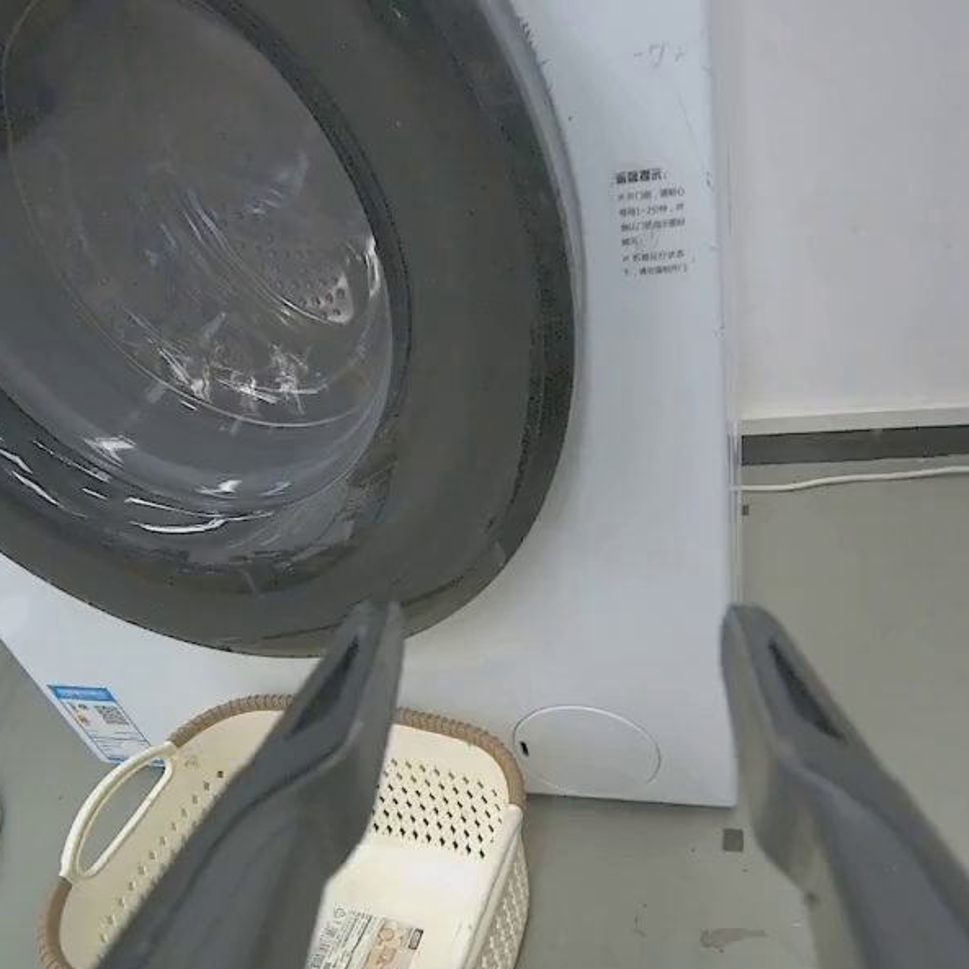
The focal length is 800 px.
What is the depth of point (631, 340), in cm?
39.2
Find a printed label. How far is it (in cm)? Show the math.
Pixel: (89, 705)
Edge pixels: (74, 686), (129, 755)
Span in pixels = sqrt((129 - 74)^2 + (755 - 686)^2) = 88 px
Actual span: about 8.4 cm
Depth = focal length * actual span / span in pixels = 800 * 8.4 / 88 = 76.4 cm
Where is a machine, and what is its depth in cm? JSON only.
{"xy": [226, 275], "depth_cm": 45.9}
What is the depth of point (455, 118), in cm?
31.0
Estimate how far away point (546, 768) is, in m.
0.636
